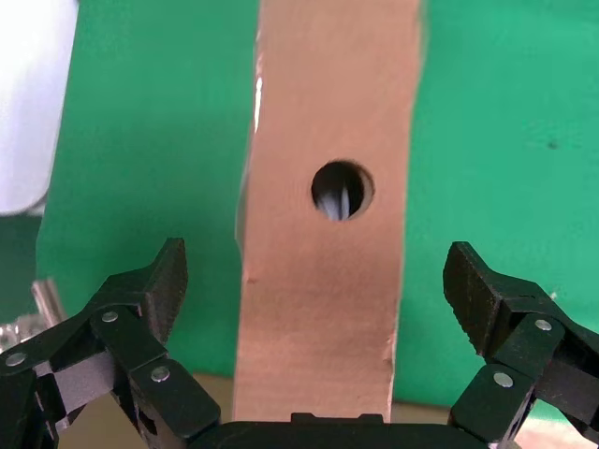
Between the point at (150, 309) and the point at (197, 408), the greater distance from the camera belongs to the point at (150, 309).
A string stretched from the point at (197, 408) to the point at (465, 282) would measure ten centimetres.
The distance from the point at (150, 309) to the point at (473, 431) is eight centimetres.
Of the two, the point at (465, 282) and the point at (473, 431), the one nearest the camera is the point at (473, 431).
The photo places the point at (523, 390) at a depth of eight centimetres.
